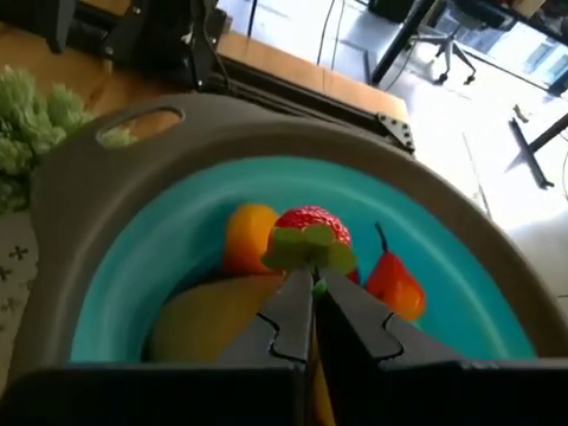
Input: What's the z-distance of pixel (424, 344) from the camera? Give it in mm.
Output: Approx. 62 mm.
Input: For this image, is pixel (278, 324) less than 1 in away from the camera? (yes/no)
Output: No.
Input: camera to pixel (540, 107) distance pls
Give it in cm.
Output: Approx. 351.5 cm.
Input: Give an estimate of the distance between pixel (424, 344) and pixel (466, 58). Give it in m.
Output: Approx. 3.800 m.
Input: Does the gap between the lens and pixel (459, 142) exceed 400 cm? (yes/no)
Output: No.
